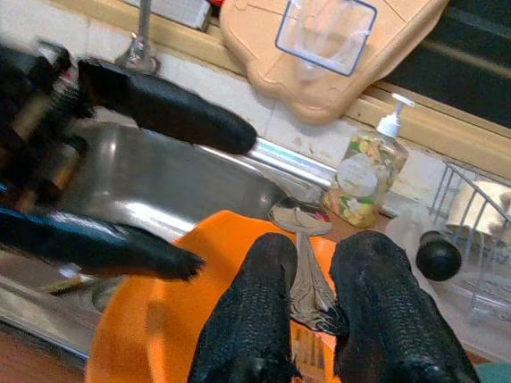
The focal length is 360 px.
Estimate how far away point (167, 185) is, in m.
0.597
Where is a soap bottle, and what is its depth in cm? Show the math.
Location: (370, 167)
Edges: (344, 218), (404, 97)
Apparent size = √((404 − 344)² + (218 − 97)²) = 135 px
True size ≈ 17.7 cm
Distance = focal length × true size ÷ apparent size = 360 × 17.7 ÷ 135 = 47.2 cm
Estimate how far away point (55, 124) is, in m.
0.151
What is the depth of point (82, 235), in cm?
12.6
